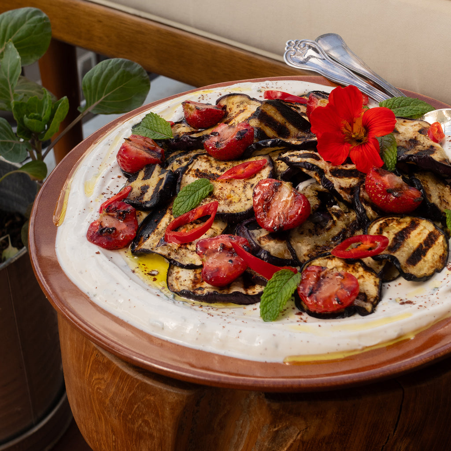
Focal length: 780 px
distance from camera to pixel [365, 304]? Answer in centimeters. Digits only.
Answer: 50.6
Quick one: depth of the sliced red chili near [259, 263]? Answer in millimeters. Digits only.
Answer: 526
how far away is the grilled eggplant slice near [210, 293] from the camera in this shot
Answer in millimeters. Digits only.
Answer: 519
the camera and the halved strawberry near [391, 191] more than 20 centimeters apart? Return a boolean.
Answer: True
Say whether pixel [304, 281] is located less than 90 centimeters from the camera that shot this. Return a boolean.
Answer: True
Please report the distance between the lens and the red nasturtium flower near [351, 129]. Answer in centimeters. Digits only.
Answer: 56.7
